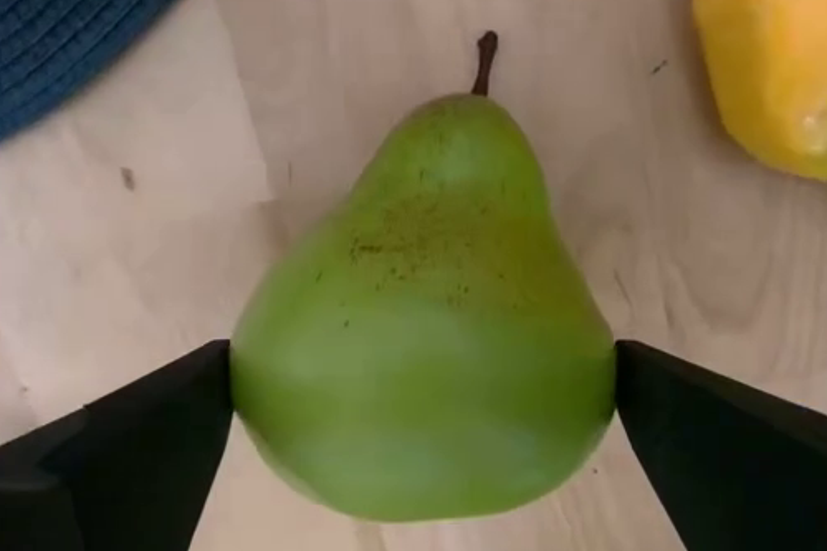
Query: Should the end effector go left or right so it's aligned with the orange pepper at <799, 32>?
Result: Right
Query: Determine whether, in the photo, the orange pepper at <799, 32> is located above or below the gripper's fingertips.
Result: Above
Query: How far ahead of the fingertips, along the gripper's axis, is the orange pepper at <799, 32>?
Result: 0.4 in
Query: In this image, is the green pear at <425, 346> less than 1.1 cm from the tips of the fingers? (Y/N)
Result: N
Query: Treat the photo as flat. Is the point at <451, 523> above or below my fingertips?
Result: Below
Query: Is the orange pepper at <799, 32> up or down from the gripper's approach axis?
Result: Up
